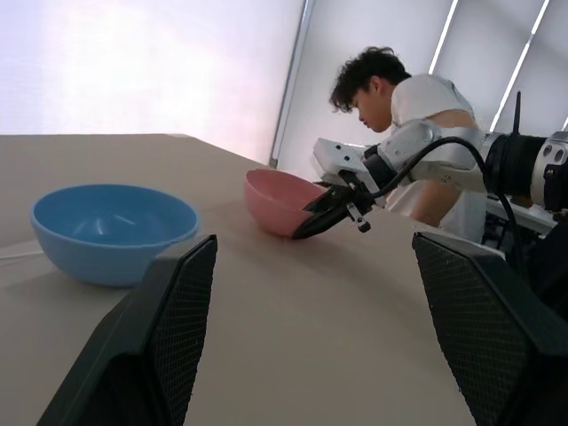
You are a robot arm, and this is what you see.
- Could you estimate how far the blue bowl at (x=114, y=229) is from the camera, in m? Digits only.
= 0.363
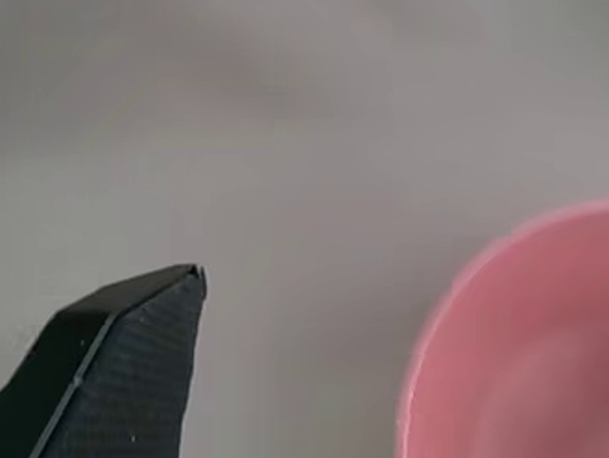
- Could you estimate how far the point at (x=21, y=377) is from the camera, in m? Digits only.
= 0.072
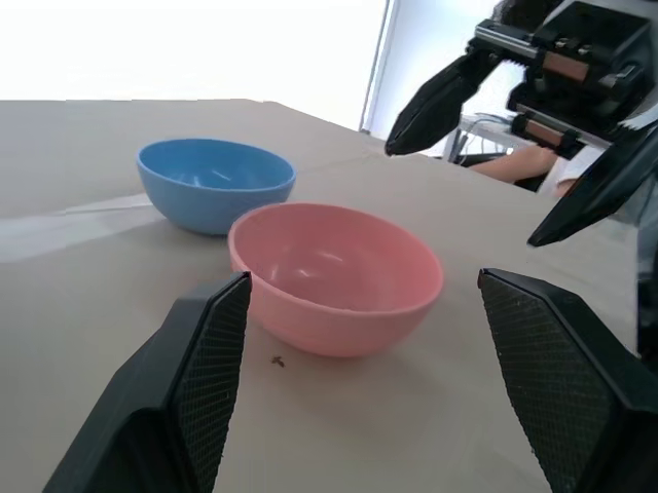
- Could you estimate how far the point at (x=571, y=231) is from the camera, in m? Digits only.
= 0.155
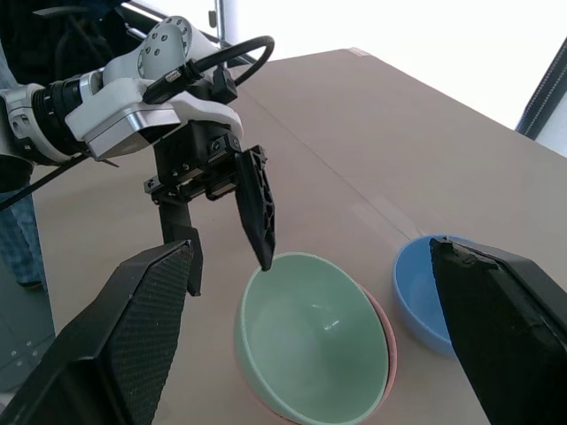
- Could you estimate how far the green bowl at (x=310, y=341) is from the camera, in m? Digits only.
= 0.298
